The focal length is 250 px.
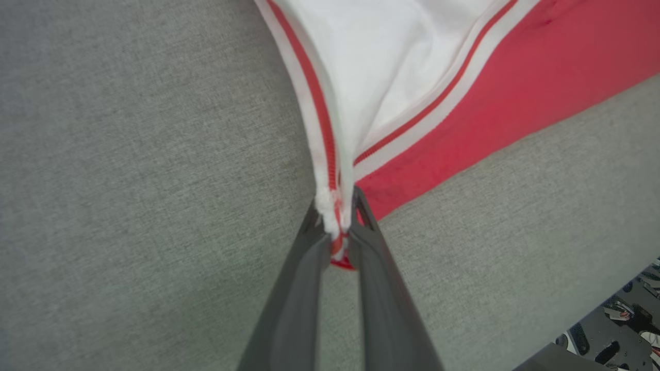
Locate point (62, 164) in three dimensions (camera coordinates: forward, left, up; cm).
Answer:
(10.8, 12.2, 0.5)

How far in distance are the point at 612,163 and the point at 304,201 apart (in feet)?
0.631

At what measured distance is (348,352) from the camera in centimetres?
12.4

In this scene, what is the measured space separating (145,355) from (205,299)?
3.7 cm

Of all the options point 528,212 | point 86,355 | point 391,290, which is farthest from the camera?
point 528,212

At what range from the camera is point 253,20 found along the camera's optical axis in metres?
0.122

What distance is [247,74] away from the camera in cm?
11.9

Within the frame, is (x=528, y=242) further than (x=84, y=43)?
Yes

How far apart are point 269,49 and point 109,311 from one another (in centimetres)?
14.2

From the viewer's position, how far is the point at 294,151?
12.0 centimetres

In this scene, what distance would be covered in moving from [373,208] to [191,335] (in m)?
0.103

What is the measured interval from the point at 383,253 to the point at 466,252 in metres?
0.086

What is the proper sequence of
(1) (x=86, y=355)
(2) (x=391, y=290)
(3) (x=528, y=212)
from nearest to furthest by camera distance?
(2) (x=391, y=290) → (1) (x=86, y=355) → (3) (x=528, y=212)

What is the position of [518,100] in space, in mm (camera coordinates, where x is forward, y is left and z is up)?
(134, -102, 41)

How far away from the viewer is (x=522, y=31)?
0.437 feet

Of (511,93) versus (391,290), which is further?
(511,93)

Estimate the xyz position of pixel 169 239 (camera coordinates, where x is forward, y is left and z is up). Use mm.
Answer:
(112, 73, -29)

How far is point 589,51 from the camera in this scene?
0.140 metres

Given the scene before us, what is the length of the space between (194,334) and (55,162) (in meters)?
0.101

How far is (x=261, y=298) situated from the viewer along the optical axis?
0.117m

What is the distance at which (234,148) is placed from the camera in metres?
0.117

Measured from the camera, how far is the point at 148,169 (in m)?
0.112
